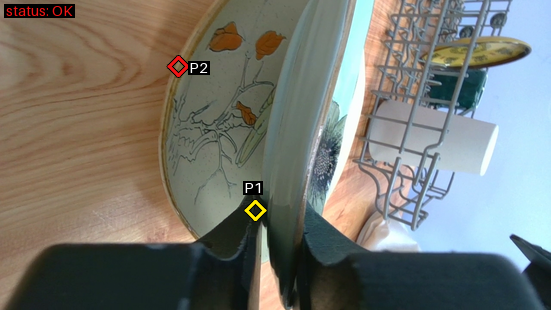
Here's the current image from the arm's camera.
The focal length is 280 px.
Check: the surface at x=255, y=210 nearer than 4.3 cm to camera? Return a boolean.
False

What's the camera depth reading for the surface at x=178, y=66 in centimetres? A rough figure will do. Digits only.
14

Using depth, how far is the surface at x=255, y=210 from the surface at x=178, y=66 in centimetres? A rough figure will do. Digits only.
8

